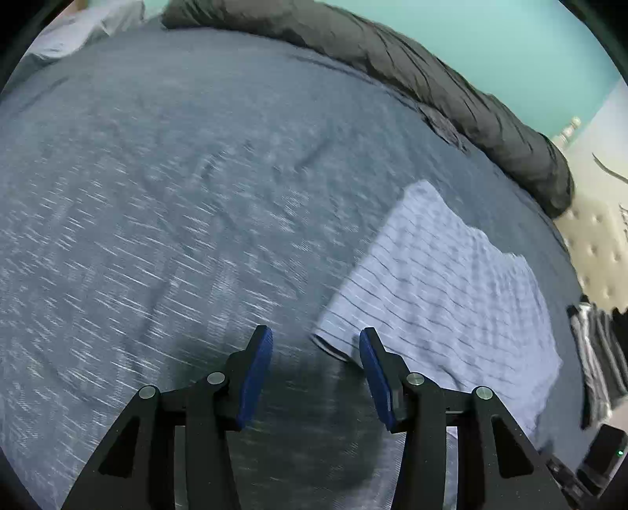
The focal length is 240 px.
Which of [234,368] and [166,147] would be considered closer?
[234,368]

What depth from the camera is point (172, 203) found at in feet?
0.450

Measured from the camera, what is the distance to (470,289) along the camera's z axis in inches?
8.58

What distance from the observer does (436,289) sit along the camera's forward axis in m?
0.187

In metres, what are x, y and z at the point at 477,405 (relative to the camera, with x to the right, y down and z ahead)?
(0.053, 0.044, 0.058)

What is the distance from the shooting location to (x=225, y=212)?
0.150 metres

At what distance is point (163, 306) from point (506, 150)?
990 millimetres

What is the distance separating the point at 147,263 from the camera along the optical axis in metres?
0.115

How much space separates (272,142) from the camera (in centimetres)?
20.2

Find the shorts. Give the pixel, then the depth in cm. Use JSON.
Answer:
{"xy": [440, 306], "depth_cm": 18.1}

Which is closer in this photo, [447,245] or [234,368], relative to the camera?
[234,368]

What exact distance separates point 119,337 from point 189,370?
0.140 feet

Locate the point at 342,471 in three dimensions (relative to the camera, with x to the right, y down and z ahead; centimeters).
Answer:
(1.6, 11.7, 10.7)

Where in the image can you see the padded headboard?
(601,251)

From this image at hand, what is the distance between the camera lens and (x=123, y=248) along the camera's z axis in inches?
4.39

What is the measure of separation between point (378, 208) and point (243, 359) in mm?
177

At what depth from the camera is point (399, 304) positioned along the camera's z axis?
0.171 meters

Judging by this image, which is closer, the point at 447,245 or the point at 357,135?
the point at 447,245

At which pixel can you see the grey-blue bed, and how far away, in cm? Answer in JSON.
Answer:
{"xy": [157, 196], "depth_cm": 13.4}

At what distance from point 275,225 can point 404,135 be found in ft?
1.114
